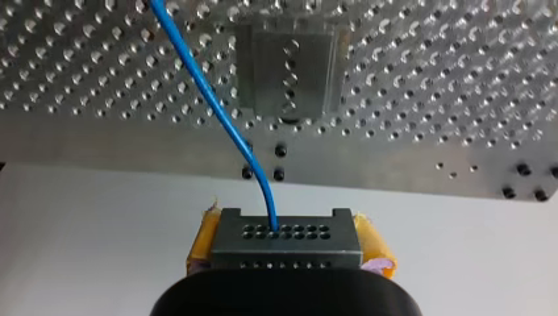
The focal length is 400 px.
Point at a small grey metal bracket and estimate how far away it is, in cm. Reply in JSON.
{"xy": [291, 50], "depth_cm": 15.3}
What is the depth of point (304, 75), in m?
0.159
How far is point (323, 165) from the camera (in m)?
0.353
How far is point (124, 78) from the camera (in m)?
0.299
